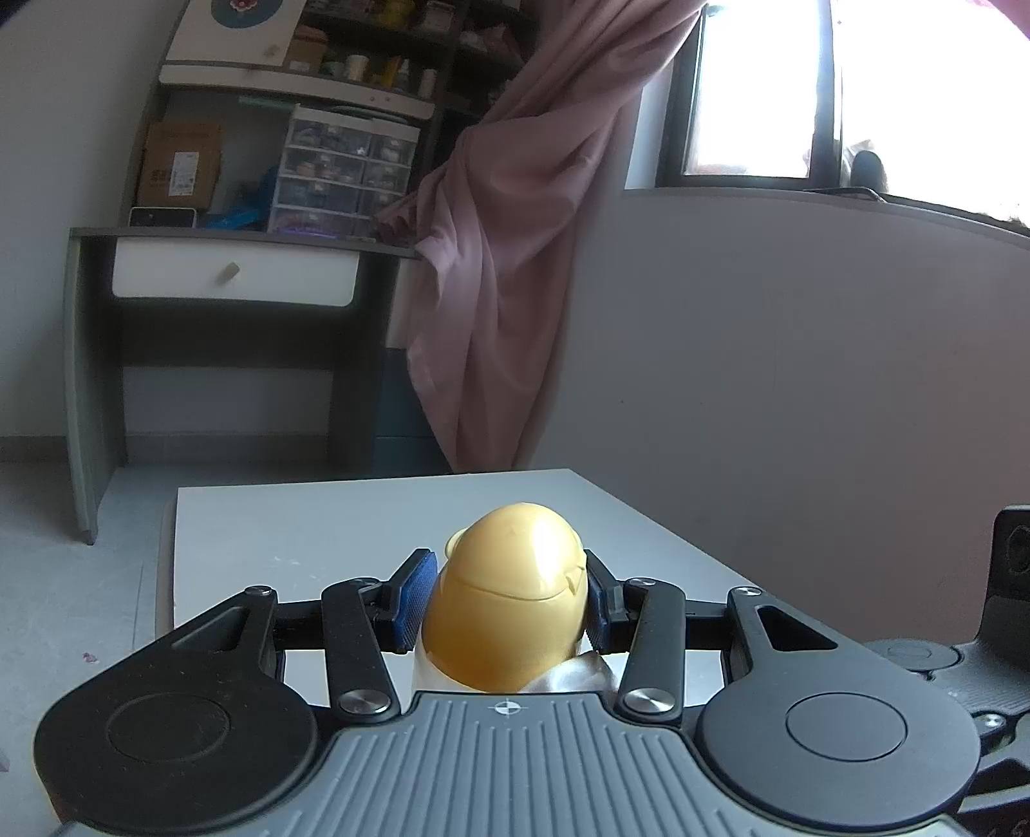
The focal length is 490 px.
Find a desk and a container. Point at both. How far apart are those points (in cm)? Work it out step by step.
Desk: at (309, 516), depth ≈ 34.1 cm
Container: at (512, 593), depth ≈ 10.8 cm
Difference in the image plane ≈ 15.3 cm
Depth difference = 34.1 - 10.8 = 23.3 cm
Total distance = √(difference in the image plane² + depth difference²) = √(15.3² + 23.3²) = 27.9 cm
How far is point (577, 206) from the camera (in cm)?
104.8
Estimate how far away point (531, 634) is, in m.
0.105
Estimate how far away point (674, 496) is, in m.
0.921
